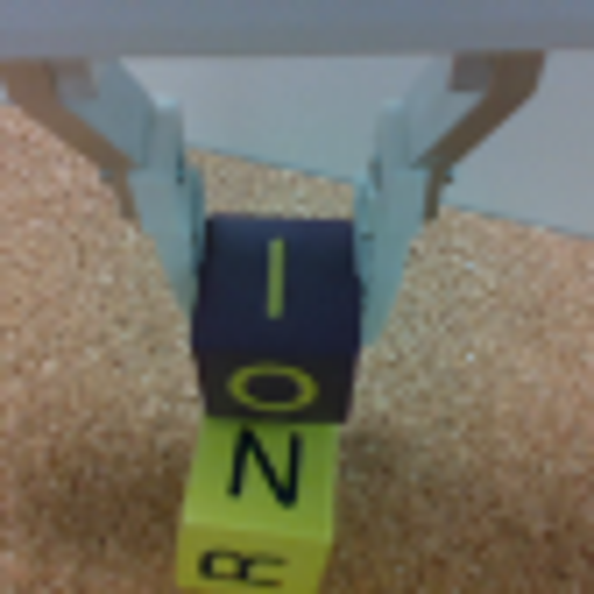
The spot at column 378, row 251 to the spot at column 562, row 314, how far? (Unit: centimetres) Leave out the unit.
14.2
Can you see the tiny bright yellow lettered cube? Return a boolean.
true
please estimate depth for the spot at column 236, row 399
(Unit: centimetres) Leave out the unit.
18.9
